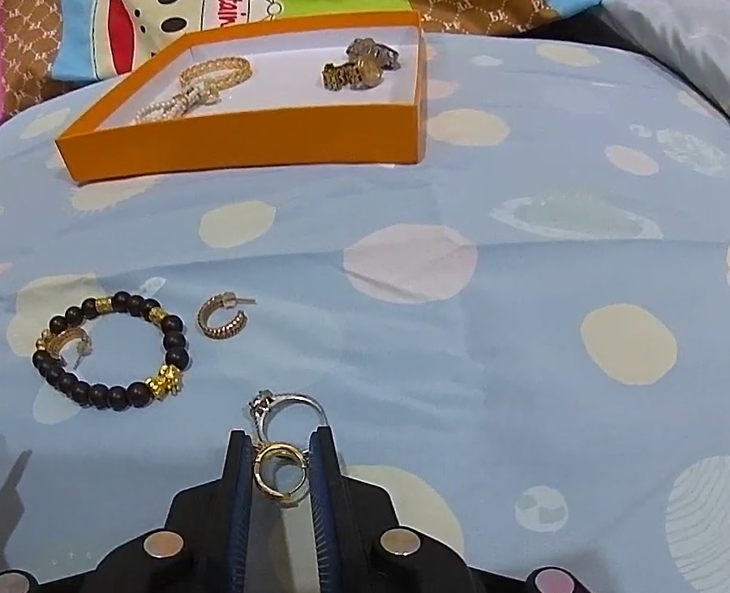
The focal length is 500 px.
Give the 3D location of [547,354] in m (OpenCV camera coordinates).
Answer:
(0.058, 0.017, 0.151)

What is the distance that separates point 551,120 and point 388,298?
0.543 feet

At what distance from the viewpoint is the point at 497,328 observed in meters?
0.16

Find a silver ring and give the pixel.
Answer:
(288,408)

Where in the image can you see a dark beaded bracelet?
(118,347)

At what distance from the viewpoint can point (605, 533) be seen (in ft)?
0.36

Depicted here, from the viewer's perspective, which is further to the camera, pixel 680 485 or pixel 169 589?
pixel 680 485

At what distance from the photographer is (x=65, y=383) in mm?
154

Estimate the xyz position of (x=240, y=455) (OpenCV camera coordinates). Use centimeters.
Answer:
(-2.6, 3.4, 10.2)

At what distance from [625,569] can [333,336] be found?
114mm

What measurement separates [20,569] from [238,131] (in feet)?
0.69

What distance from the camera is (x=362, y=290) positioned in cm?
17.7

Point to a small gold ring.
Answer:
(280,469)

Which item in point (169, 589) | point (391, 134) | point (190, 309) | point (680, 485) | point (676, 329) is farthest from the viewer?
point (391, 134)

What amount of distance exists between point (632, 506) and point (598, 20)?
1.544 ft

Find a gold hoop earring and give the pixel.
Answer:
[221, 316]

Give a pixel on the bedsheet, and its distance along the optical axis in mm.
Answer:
(523, 347), 154 mm

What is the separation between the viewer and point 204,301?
0.581ft

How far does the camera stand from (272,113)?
0.22 m

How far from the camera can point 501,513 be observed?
0.384ft

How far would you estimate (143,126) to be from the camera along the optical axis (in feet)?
0.77

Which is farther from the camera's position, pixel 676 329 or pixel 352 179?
pixel 352 179
